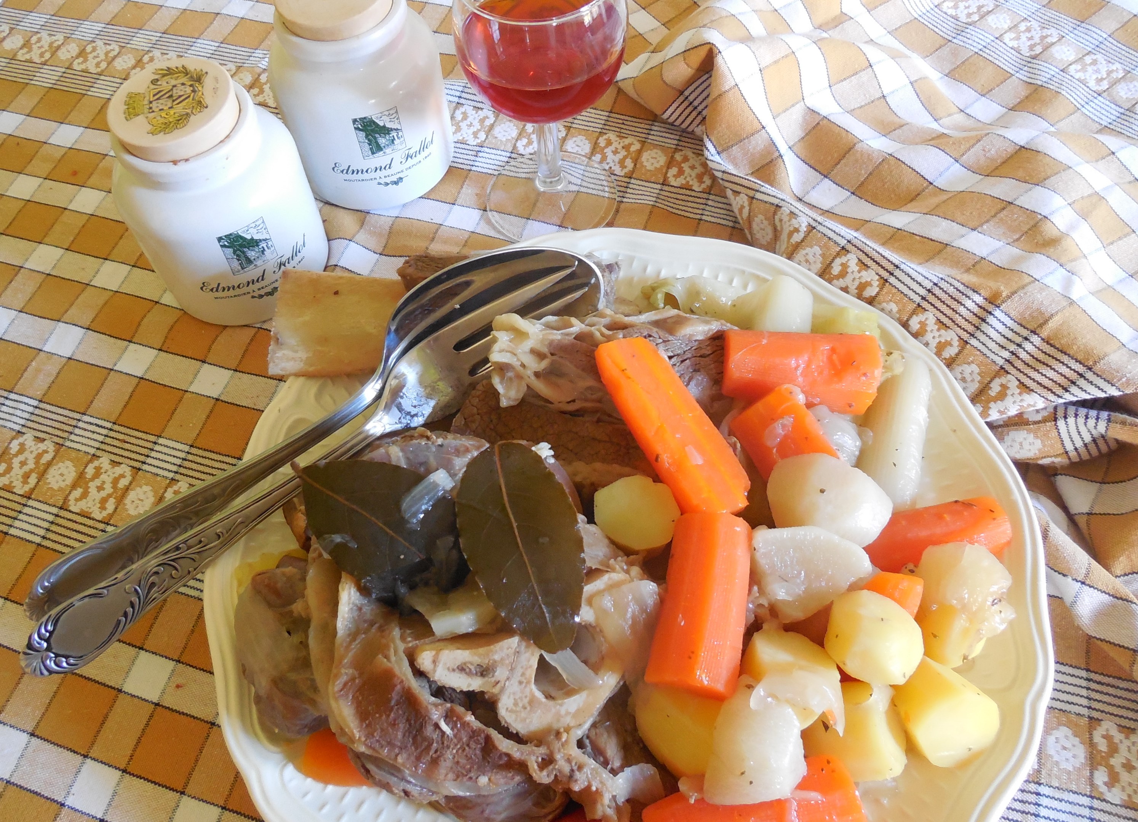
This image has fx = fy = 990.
1. How far away from the viewer does the white ceramic mustard jar at <212, 189> sit? Use a full sentence.
The estimated depth of the white ceramic mustard jar at <212, 189> from the camera is 38 centimeters.
2. In terms of depth, which comes first from the camera: the boiled beef slice at <574, 363> or the orange carrot chunk at <704, 607>? Use a full sentence.
For the boiled beef slice at <574, 363> versus the orange carrot chunk at <704, 607>, closer to the camera is the orange carrot chunk.
3. I want to know how far the silver serving fork at <404, 394> is from the camera. Use a full sentence.
The estimated depth of the silver serving fork at <404, 394> from the camera is 37 centimeters.
4. The surface at <954, 149> is how far from the camera? Use a full sentence.
Looking through the camera, the surface at <954, 149> is about 47 centimeters away.
5. What distance separates the surface at <840, 192> from the camera? Use a full sentence.
The distance between the lens and the surface at <840, 192> is 47 centimeters.
